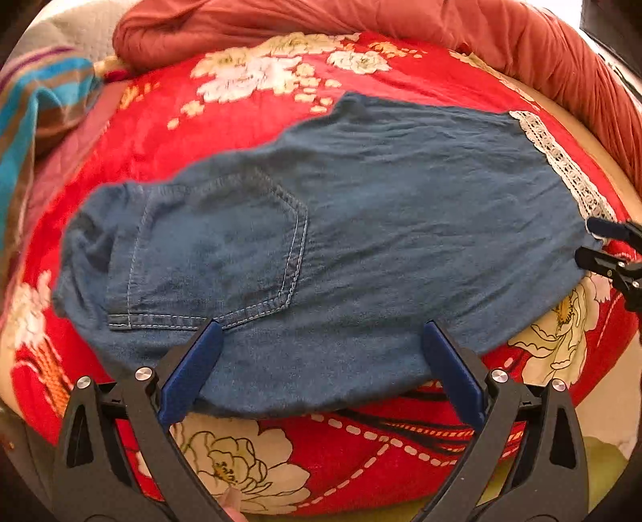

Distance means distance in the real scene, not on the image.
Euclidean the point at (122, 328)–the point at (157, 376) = 5.8 cm.
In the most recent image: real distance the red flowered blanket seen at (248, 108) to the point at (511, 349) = 31.7 cm.
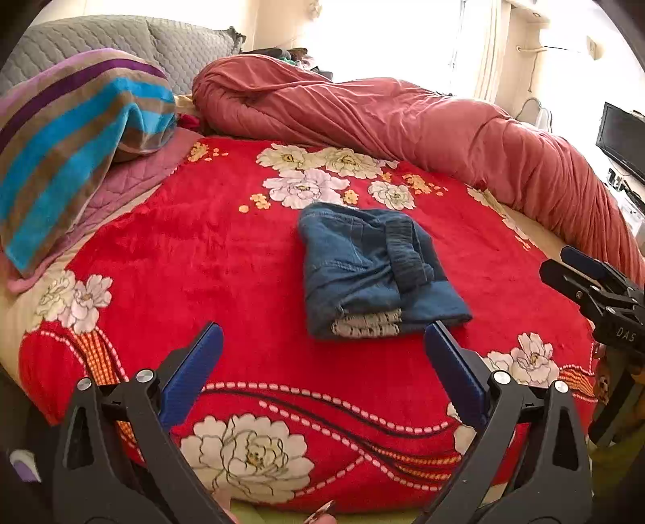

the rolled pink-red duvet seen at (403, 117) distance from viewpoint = 60.9 cm.
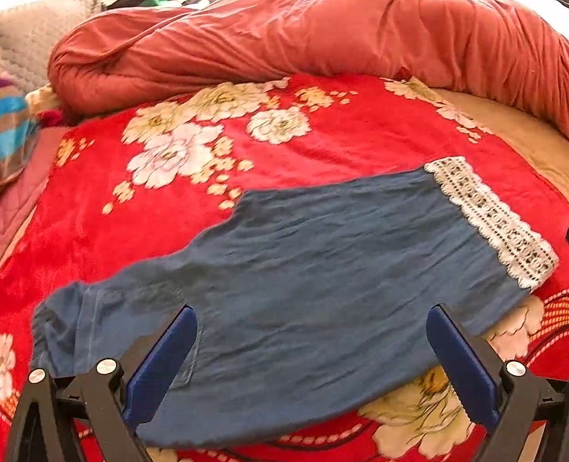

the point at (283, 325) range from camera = 21.7 cm.
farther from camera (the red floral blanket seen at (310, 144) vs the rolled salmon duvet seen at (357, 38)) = The rolled salmon duvet.
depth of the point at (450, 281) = 22.4 cm.
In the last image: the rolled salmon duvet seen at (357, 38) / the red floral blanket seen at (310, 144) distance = 35.5 cm.
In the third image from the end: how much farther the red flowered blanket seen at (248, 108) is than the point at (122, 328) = 13.9 cm.
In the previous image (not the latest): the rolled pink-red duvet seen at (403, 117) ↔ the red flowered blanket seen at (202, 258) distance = 64.7 cm.
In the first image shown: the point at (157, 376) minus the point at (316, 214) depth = -7.6 cm.
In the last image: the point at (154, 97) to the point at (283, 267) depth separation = 33.7 cm.
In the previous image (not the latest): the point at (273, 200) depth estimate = 41.4 cm.
